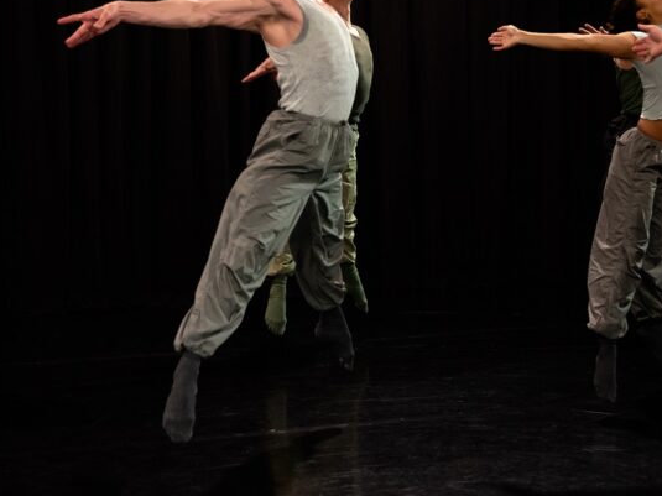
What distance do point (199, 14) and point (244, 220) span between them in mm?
623

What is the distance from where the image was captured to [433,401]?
163 inches

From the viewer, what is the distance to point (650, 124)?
4155 millimetres

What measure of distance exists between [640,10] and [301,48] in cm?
132

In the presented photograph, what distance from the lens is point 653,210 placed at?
4.40 metres

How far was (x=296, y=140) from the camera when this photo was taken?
3.70 metres

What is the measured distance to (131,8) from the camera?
320cm

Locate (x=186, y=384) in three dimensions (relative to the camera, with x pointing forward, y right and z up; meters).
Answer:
(3.57, -0.42, -0.40)

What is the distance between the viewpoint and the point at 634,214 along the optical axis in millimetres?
4099

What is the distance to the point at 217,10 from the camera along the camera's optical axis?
341cm

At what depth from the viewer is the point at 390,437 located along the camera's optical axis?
368 centimetres

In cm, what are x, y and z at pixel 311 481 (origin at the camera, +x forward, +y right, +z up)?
(326, -5, -62)

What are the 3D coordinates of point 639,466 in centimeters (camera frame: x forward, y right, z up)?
(336, 85, -61)

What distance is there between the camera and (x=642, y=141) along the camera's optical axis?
13.6ft

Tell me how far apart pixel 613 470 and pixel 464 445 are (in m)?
0.47
